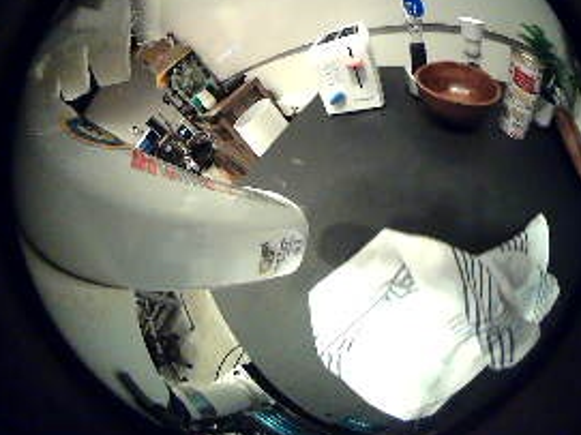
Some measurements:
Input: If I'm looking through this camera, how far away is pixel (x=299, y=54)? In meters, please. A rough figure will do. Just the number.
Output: 0.53
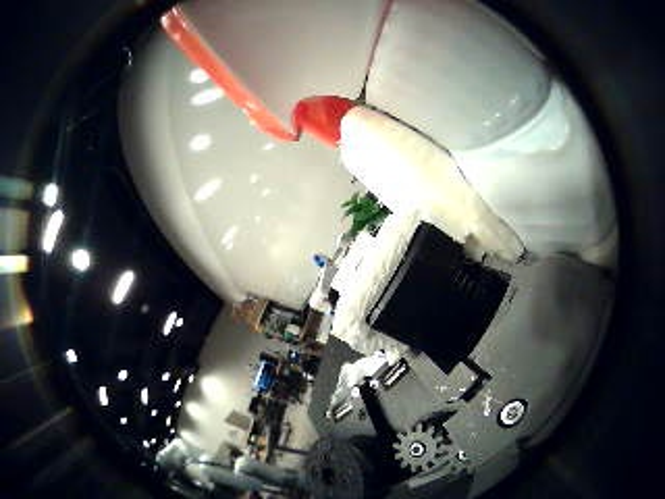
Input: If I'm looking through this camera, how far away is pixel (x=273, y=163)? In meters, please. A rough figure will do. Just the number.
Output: 0.65
